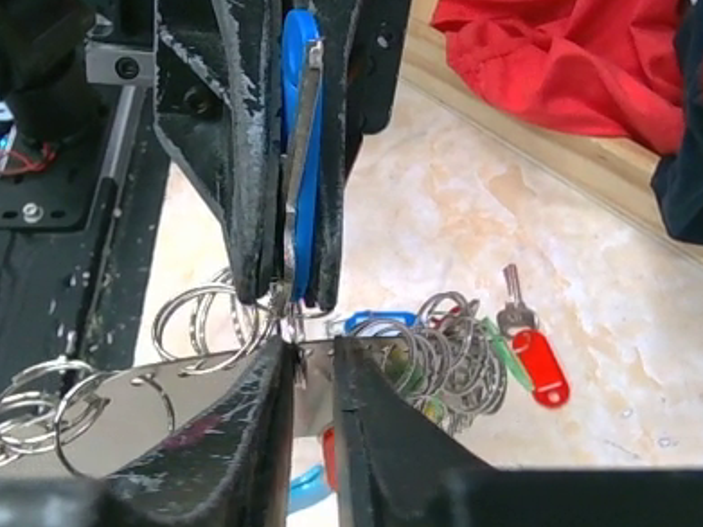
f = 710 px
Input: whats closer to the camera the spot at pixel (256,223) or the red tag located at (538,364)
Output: Looks like the spot at pixel (256,223).
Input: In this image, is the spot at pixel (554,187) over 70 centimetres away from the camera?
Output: no
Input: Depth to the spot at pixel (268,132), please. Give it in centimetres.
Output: I'd estimate 11.5 centimetres.
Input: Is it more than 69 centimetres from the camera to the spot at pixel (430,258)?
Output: no
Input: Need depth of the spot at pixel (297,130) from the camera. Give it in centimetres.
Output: Approximately 11.0 centimetres.
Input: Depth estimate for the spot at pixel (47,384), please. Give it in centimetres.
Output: Depth: 42.7 centimetres.
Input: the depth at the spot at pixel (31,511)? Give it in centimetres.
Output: That's 3.3 centimetres.
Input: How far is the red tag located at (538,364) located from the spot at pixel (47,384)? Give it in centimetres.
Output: Around 29.6 centimetres, point to point.
